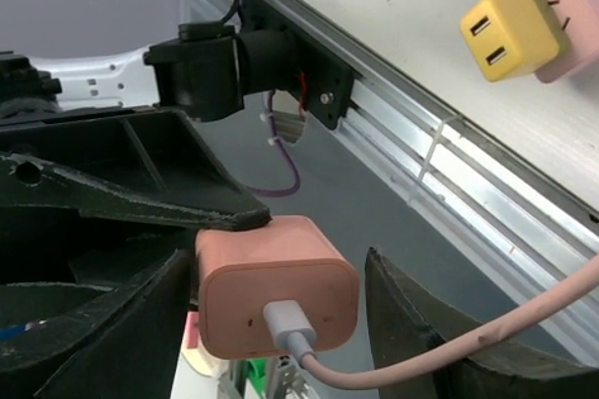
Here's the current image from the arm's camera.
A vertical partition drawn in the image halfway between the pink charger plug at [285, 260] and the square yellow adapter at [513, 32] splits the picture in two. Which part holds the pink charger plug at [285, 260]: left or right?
Left.
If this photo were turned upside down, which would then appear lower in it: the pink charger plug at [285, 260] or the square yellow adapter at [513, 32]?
The square yellow adapter.
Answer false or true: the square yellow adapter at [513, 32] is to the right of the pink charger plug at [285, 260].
True.
